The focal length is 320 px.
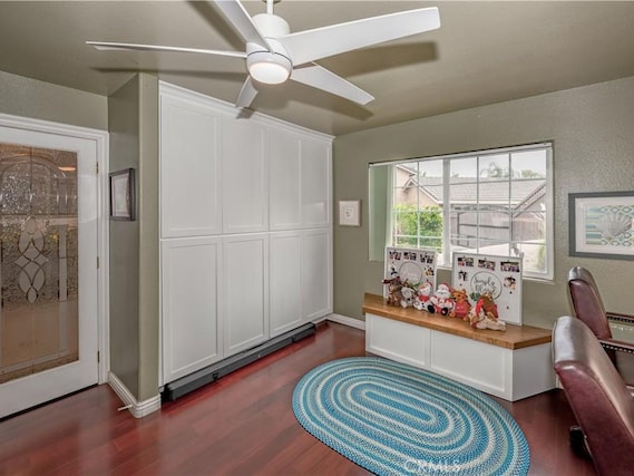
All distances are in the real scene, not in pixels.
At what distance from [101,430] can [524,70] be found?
3755 mm

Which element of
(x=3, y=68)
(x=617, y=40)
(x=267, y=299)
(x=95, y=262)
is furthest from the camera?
(x=267, y=299)

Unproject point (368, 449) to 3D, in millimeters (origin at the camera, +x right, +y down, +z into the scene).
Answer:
(312, 1279, 1931)

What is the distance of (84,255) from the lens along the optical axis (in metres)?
2.68

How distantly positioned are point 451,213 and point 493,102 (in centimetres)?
108

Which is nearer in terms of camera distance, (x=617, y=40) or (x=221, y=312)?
(x=617, y=40)

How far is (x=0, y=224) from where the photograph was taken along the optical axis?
233 cm

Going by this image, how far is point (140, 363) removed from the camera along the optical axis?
7.64ft

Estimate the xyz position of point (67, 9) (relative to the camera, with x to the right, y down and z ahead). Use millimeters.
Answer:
(-1187, -1088, 1584)

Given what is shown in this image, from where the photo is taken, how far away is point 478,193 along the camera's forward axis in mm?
3071

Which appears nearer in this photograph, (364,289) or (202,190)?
(202,190)

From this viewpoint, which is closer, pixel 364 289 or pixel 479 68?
pixel 479 68

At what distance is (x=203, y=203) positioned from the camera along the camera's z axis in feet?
8.97

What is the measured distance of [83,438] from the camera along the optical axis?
2.12 metres

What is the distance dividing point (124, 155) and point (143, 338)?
136cm

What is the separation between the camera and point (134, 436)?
2.12 metres

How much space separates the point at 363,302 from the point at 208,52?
2.87m

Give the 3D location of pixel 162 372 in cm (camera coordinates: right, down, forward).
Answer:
(-118, 104, 252)

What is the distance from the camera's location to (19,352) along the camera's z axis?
8.01 ft

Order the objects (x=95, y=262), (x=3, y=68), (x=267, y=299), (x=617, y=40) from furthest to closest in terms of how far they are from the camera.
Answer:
(x=267, y=299) > (x=95, y=262) > (x=3, y=68) > (x=617, y=40)

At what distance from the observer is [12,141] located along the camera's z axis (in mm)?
2333

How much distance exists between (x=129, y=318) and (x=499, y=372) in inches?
112

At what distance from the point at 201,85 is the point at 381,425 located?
275cm
